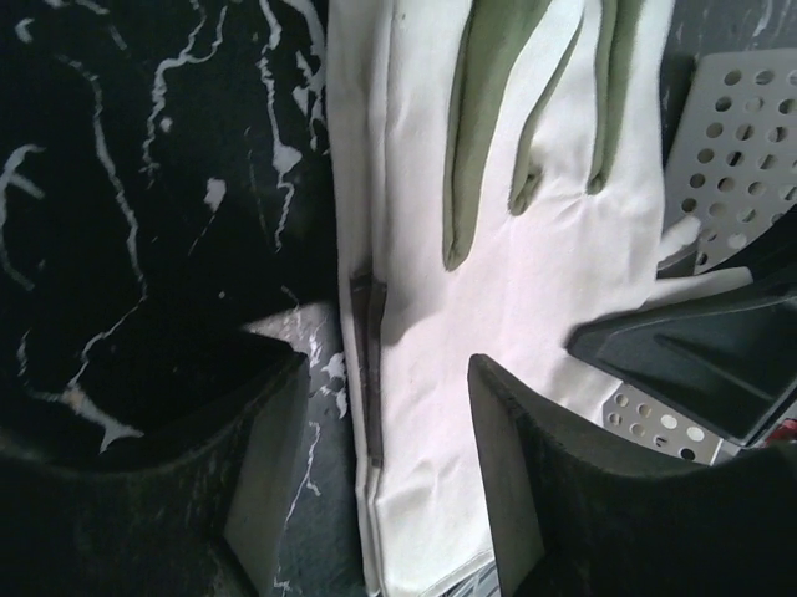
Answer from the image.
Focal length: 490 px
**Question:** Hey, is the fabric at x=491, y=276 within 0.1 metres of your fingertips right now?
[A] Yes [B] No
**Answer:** A

